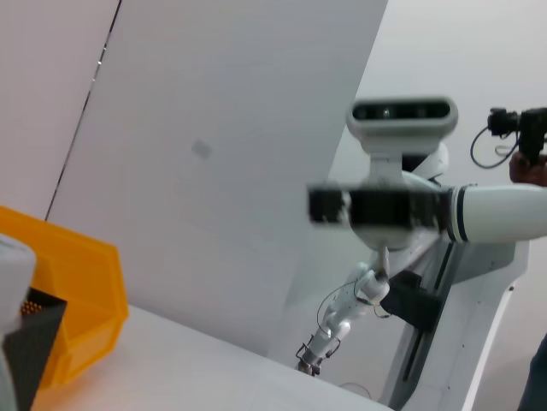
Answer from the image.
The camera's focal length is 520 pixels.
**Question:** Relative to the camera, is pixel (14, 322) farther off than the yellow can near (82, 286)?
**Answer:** No.

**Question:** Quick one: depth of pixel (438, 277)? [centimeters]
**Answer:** Somewhere near 193.8cm.

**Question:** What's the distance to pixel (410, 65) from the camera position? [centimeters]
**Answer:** About 246.7cm.

